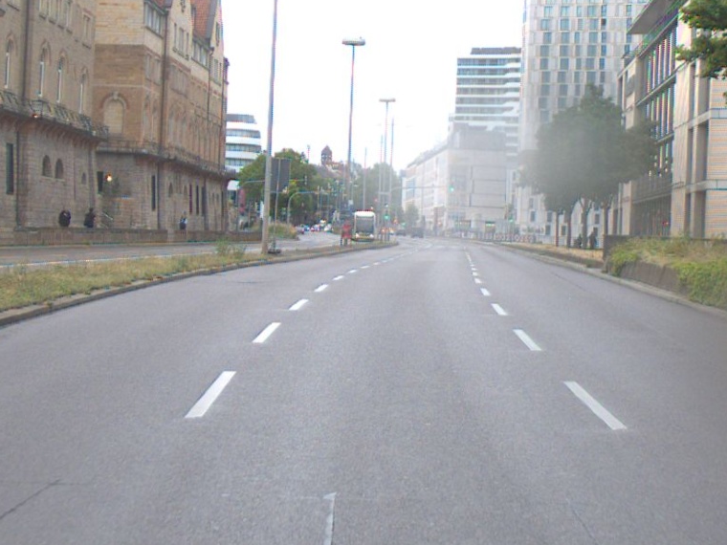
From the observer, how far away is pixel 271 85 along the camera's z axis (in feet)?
182

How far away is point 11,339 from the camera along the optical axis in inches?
655

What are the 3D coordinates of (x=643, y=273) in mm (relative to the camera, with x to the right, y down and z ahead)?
(6311, 17, 34691)

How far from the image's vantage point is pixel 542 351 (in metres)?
16.5

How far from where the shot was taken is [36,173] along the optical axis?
256 feet

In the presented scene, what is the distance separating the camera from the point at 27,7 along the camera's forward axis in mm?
77373

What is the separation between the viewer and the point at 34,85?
77782 millimetres

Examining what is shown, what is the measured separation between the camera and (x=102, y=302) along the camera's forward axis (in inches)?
931

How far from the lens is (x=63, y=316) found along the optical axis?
1996 cm

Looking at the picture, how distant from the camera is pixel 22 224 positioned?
253ft

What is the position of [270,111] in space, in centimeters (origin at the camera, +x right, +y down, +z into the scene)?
(-335, -555, 5548)
